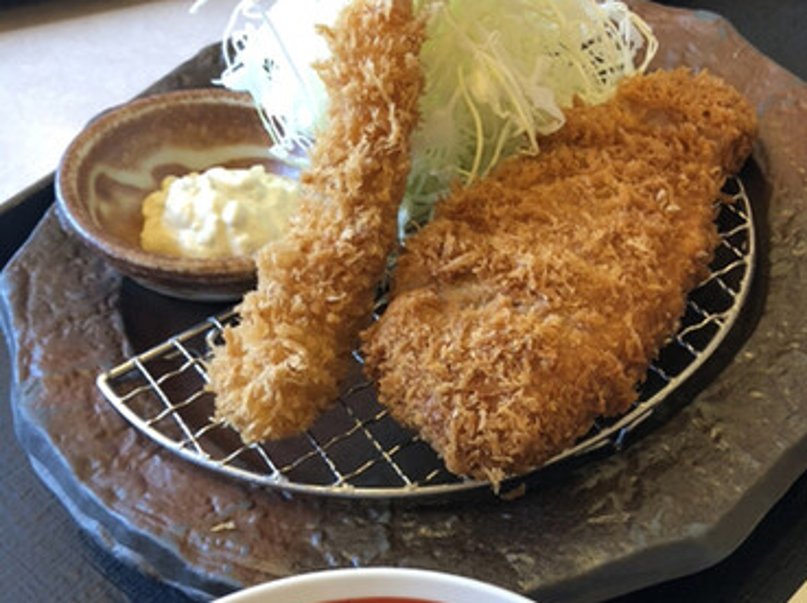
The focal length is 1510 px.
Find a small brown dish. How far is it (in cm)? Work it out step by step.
Pixel: (141, 171)
Edge pixels: (112, 265), (213, 88)
Apparent size = sqrt((213 - 112)^2 + (265 - 88)^2) = 204 px
Actual size: about 5.6 cm
Depth = focal length * actual size / apparent size = 1510 * 5.6 / 204 = 41.5 cm
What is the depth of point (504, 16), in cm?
41.9
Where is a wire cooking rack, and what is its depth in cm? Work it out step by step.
Pixel: (368, 429)
Edge pixels: (158, 442), (729, 330)
Apparent size = sqrt((729 - 158)^2 + (442 - 330)^2) = 582 px
Actual size: about 14.6 cm
Depth = focal length * actual size / apparent size = 1510 * 14.6 / 582 = 37.9 cm
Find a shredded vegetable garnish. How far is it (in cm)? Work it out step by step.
Pixel: (466, 44)
Edge pixels: (230, 27), (650, 57)
Apparent size = sqrt((650 - 230)^2 + (57 - 27)^2) = 421 px
Actual size: about 11.7 cm
Depth = focal length * actual size / apparent size = 1510 * 11.7 / 421 = 42.0 cm
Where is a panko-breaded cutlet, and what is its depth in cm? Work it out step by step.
Pixel: (560, 274)
Edge pixels: (420, 435), (727, 86)
Apparent size = sqrt((727 - 420)^2 + (435 - 86)^2) = 465 px
Actual size: about 11.4 cm
Depth = focal length * actual size / apparent size = 1510 * 11.4 / 465 = 37.0 cm
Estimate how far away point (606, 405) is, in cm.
35.8
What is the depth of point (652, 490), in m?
0.354
